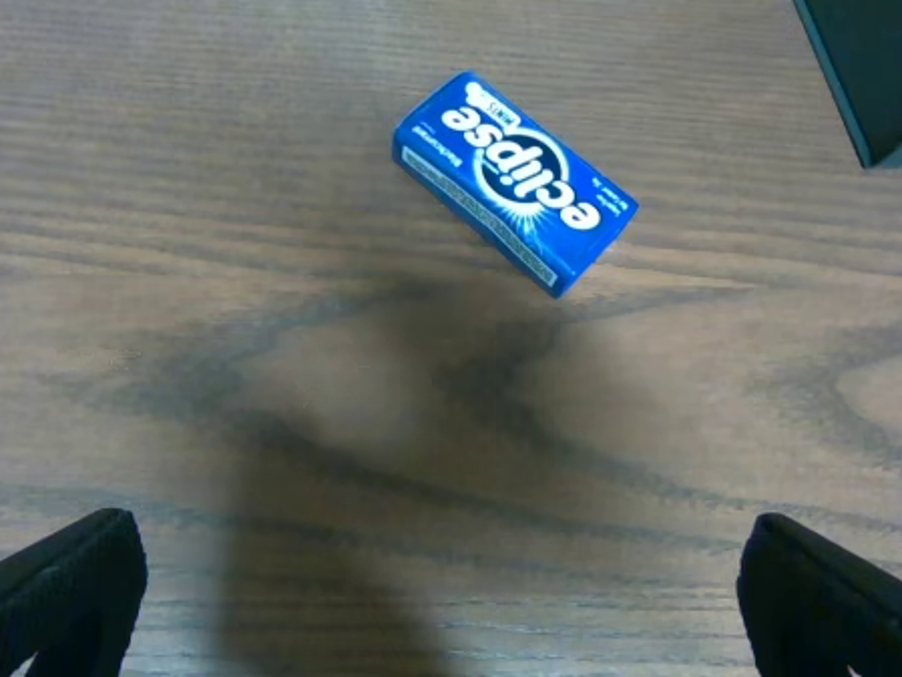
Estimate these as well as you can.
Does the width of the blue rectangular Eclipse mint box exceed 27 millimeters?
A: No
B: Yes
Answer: B
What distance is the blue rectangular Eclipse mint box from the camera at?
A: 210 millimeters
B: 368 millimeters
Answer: A
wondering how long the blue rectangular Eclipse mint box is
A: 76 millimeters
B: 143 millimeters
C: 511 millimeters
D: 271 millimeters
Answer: A
